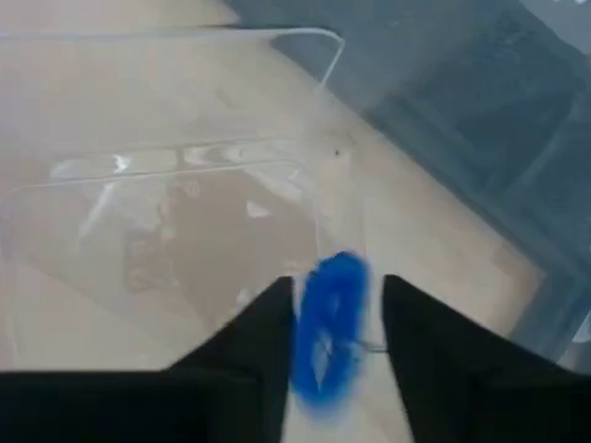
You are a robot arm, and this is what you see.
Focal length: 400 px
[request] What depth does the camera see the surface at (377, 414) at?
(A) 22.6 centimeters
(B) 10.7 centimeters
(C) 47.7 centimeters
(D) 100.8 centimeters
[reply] (A)
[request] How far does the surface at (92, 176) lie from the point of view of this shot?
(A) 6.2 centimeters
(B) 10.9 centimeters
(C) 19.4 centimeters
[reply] (C)
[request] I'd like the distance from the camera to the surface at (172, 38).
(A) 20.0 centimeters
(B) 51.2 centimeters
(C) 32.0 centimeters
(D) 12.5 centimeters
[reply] (A)
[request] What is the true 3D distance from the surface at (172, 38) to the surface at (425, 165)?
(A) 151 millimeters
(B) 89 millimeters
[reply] (A)
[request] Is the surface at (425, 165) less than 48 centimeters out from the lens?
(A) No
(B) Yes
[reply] (B)
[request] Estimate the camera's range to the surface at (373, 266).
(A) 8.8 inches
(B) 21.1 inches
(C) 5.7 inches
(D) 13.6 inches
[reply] (A)
